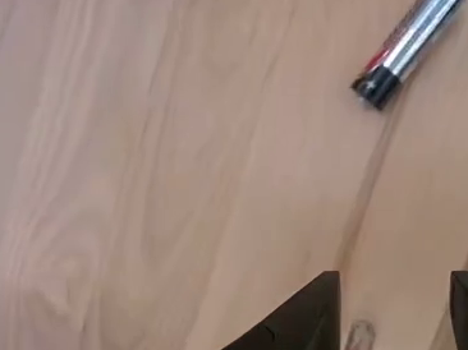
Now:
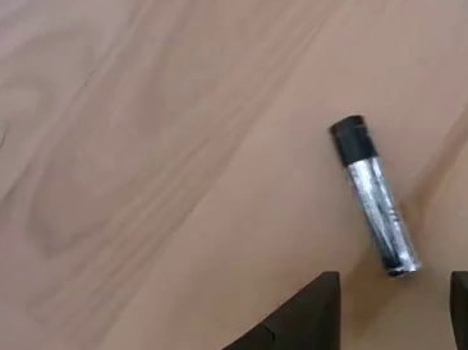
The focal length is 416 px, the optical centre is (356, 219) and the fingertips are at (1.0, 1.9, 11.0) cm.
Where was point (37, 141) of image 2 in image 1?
[89, 289]
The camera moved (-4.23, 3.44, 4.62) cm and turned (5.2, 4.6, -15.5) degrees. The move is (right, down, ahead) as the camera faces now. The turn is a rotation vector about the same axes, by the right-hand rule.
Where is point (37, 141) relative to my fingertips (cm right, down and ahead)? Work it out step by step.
Match in image 1: (89, 289)
Lens distortion: small
Without the rotation = (89, 289) rotated by (-5.2, -4.6, 15.5) degrees = (21, 249)
Parallax in y = 249 - 141 = 108 px
Pixels from centre = 249 - 219 = 30 px
Depth = (focal length * move down - pixels from centre * move ahead) / parallax = (416 * 3.44 - 30 * 4.62) / 108 = (1431.04 - 138.6) / 108 = 1292.44 / 108 = 12.0 cm
Right of the camera = (x - centre x) * depth / focal length = (37 - 356) * 12.0 / 416 = -9.2 cm
Down from the camera = (y - centre y) * depth / focal length = (141 - 219) * 12.0 / 416 = -2.2 cm
From the fingertips = (right, down, depth) - fingertips = (-9.2, -2.2, 12.0) - (1.0, 1.9, 11.0) = (-10.2, -4.1, 1.0) cm
If I closed now, would that point be between the fingertips? no
